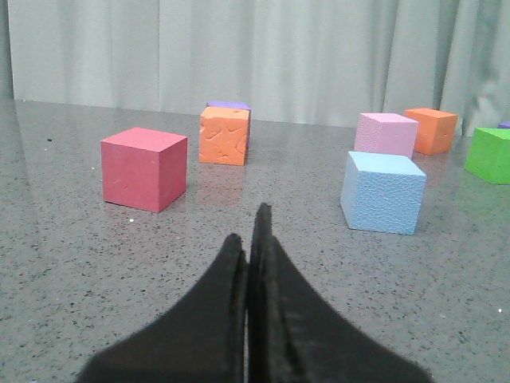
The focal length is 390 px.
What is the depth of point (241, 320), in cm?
8.6
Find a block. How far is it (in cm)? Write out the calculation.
Location: (144, 159)
Opposite edges: (103, 169), (186, 169)
Size in pixels = 186 - 103 = 83 px
Physical size ≈ 7.9 cm
Distance from the camera = focal length × physical size / size in pixels = 390 × 7.9 / 83 = 37.1 cm
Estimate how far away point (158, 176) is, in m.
0.356
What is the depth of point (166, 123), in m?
0.701
